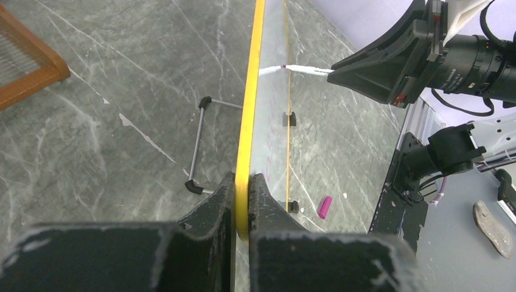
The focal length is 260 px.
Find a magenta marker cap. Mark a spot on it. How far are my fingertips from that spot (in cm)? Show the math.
Where the fingertips would meet: at (246, 178), depth ≈ 14.9 cm
Magenta marker cap: at (327, 202), depth ≈ 45.2 cm
Forward = object depth - fingertip depth = 45.2 - 14.9 = 30.3 cm
Right of the fingertips ≈ 12.6 cm
Down from the fingertips ≈ 7.7 cm
Straight-line distance = √(forward² + right² + down²) = √(30.3² + 12.6² + 7.7²) = 33.7 cm
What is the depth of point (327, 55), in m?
0.642
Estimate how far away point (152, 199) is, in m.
0.328
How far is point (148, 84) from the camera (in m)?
0.386
